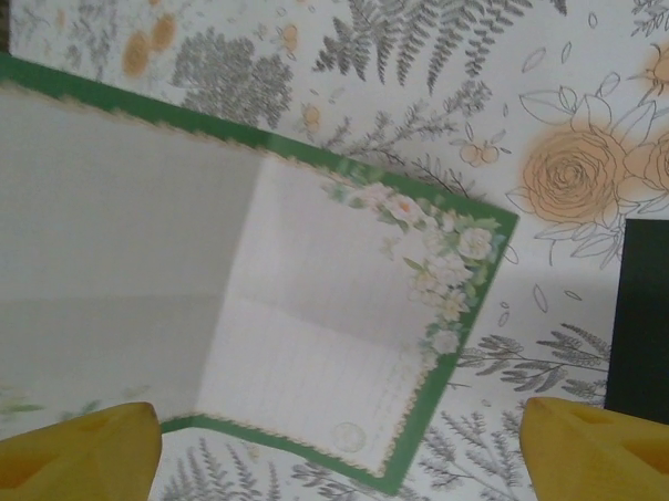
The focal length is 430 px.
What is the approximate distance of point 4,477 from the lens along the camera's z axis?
0.228 ft

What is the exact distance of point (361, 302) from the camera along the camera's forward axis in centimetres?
23.7

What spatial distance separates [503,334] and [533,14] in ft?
0.50

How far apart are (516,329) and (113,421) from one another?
180 mm

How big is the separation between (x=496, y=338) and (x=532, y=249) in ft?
0.15

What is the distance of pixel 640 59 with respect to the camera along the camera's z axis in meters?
0.18

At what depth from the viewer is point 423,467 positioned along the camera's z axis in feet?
0.76

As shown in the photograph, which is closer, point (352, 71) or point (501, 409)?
point (501, 409)

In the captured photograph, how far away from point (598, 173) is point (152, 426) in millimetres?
194

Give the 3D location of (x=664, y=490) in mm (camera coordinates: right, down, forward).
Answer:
(45, 33, 57)

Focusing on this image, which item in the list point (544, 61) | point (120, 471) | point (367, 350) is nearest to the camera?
point (120, 471)

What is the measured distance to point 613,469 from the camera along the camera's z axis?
0.07 m

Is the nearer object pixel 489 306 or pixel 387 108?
pixel 489 306

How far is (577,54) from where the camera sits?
19.1 centimetres

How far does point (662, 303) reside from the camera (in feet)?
0.57

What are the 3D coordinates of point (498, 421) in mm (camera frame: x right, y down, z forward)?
(81, 84, 210)

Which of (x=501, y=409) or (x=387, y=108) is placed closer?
(x=501, y=409)

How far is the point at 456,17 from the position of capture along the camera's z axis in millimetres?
221

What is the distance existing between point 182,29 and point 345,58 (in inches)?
6.54

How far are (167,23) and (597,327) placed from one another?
1.235 feet

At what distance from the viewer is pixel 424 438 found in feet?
0.76

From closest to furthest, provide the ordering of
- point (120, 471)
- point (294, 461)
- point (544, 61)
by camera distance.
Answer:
point (120, 471)
point (544, 61)
point (294, 461)

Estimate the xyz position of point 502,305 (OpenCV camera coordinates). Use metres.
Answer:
(0.082, 0.027, 0.209)
